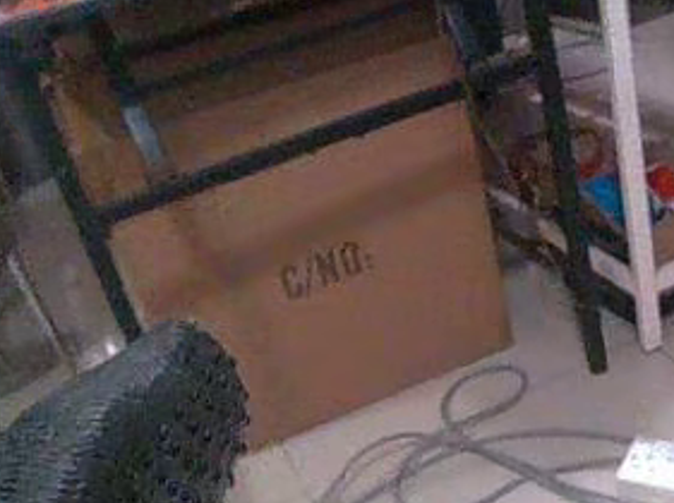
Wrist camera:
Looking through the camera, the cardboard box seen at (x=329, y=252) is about 1.34 m away.
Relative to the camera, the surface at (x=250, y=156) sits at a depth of 1.14 m.
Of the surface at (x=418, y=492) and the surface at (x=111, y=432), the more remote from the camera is the surface at (x=418, y=492).
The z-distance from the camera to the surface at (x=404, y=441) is 1.36 m.
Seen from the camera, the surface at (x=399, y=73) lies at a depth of 1.24 m.
